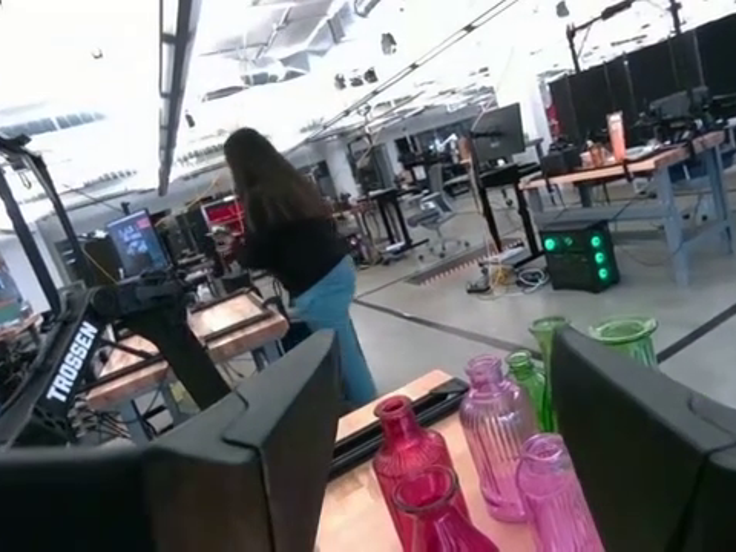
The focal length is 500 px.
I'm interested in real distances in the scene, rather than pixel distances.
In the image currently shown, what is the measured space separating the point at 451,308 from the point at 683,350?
196.7 cm

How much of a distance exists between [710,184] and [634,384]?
3962 mm

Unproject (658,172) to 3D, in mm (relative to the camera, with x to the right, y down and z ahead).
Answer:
(1816, -646, 2997)

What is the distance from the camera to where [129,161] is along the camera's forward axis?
511.2 cm

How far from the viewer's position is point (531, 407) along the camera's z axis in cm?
38.4

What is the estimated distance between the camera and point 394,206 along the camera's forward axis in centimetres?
582.0

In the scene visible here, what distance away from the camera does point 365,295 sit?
5.45 metres

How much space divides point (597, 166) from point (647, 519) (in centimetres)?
373.5

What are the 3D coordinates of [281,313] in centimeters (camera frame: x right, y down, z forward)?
(-36.0, 15.7, 210.9)

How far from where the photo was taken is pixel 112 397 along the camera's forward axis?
1797 mm

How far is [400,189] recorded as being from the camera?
558.9cm

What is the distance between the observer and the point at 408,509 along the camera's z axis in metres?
0.30

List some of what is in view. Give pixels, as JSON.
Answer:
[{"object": "person", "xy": [287, 244]}]

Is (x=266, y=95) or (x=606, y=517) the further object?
(x=266, y=95)

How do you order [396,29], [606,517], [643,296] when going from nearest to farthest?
[606,517] → [643,296] → [396,29]

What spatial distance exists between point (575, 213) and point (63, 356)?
378.7 centimetres

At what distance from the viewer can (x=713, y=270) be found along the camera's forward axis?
312.0 cm

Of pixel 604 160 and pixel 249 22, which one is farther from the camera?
pixel 249 22
